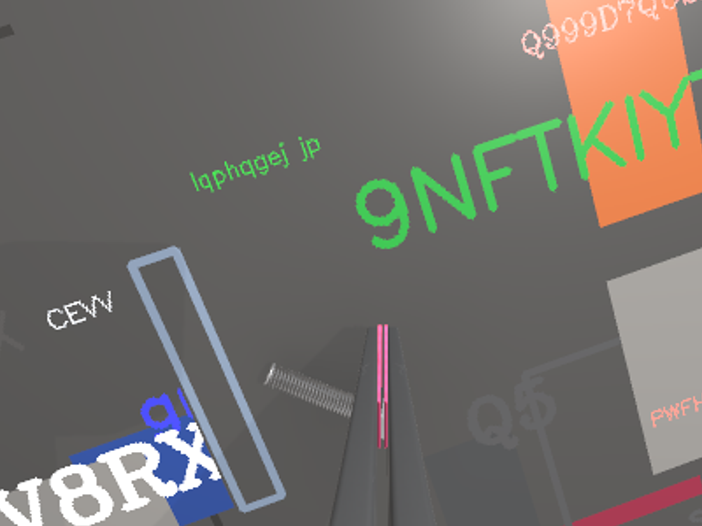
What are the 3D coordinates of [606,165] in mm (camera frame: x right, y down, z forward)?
(67, -26, 121)

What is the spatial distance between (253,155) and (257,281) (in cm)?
3.2

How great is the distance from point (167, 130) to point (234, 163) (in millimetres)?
17

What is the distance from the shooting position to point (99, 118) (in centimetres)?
11.6

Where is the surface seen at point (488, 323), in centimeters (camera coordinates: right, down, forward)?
(3.8, 1.6, 13.1)

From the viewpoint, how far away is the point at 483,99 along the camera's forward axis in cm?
11.6

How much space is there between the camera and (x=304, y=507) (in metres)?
0.144

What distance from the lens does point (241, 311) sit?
0.422 feet

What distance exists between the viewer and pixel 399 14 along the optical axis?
0.111 metres

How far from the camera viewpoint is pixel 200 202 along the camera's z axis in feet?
0.398

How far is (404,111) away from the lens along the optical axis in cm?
11.6

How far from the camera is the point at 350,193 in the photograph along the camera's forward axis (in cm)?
12.1
